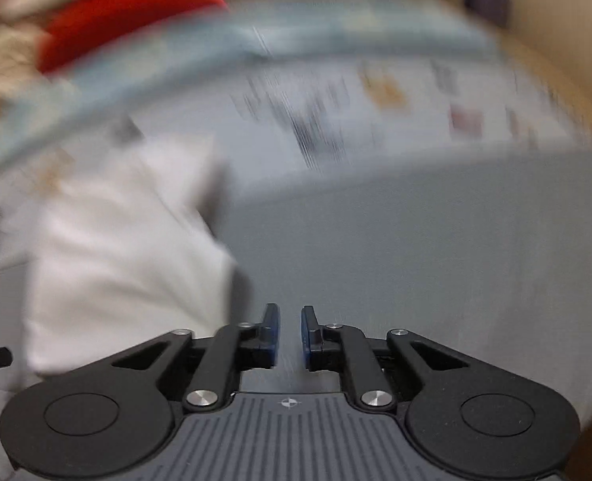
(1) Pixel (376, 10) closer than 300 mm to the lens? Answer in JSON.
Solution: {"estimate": false}
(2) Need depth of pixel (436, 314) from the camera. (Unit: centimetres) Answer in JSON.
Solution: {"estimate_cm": 22.8}
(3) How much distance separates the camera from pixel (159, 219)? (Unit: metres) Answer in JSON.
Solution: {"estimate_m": 0.239}
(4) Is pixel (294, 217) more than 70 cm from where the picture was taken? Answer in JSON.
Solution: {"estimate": false}
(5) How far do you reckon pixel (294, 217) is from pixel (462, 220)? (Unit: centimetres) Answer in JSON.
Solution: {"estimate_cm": 18.2}
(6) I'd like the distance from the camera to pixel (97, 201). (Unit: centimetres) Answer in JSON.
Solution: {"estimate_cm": 26.2}
